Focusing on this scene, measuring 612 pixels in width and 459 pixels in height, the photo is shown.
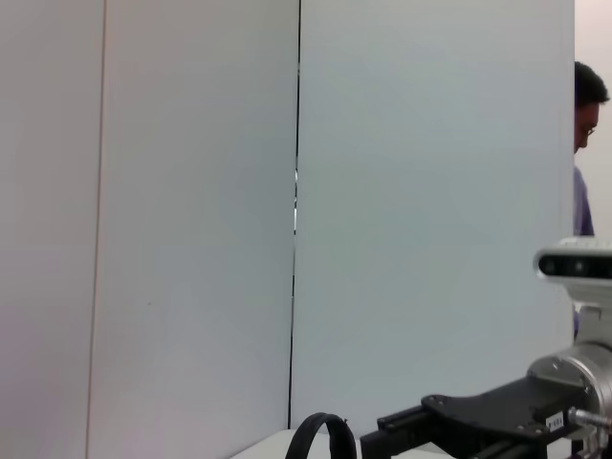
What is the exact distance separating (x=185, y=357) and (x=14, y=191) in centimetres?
29.0

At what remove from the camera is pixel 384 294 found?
0.871 m

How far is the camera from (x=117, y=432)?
0.594m

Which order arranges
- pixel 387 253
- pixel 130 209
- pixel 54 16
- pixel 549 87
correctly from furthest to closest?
1. pixel 387 253
2. pixel 549 87
3. pixel 130 209
4. pixel 54 16

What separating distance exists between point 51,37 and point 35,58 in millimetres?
28

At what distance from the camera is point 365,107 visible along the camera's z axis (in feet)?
2.957

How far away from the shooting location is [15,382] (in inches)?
19.29

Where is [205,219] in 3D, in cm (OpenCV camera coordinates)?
(-11.8, -1.6, 72.7)

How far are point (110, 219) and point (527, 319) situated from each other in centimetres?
54.6

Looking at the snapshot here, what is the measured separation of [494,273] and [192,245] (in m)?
0.411

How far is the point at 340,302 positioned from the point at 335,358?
3.39 inches

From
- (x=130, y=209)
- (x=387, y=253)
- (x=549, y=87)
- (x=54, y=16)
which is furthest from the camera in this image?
(x=387, y=253)

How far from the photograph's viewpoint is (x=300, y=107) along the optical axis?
953 millimetres

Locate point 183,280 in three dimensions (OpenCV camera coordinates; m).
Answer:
(-0.137, 0.058, 0.688)

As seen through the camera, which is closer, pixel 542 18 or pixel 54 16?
pixel 54 16

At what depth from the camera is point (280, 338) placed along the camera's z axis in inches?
35.46

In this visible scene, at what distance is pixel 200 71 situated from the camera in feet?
2.363

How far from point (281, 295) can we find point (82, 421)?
39.9cm

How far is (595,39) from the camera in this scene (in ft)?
6.684

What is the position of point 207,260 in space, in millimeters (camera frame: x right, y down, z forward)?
(-115, 36, 731)

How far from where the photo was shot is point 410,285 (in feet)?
2.802

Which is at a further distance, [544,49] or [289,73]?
[289,73]

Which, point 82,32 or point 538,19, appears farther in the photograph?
point 538,19
